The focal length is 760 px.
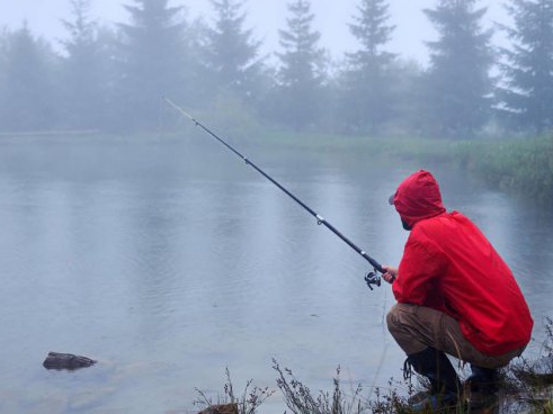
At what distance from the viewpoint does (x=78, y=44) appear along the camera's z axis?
45563 mm

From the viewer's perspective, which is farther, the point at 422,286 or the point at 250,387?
the point at 250,387

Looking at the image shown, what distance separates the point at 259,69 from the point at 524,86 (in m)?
16.7

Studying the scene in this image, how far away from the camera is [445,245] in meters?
3.71

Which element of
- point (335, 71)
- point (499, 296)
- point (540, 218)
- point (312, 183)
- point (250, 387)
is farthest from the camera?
point (335, 71)

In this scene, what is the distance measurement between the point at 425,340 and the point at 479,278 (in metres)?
0.49

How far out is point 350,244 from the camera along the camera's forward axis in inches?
201

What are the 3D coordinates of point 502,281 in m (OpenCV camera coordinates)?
(1.10, 0.36, 3.69)

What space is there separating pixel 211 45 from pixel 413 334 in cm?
4079

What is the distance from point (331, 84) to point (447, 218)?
126 ft

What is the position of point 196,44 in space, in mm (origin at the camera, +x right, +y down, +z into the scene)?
(-4714, -9592, 44439)

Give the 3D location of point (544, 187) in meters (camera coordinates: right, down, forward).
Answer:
(5.37, -0.40, 15.28)

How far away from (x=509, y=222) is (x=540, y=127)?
19725 millimetres

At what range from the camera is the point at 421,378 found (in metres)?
4.54

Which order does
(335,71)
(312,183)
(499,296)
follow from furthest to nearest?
(335,71) > (312,183) > (499,296)

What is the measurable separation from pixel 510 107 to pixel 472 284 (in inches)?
1197

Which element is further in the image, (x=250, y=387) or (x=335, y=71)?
(x=335, y=71)

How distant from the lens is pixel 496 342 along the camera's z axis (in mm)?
3662

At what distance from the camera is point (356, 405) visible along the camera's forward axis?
191 inches

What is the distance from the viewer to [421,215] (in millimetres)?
3941

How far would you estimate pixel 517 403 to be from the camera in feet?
13.2

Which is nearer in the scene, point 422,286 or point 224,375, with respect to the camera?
point 422,286

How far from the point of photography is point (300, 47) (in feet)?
135
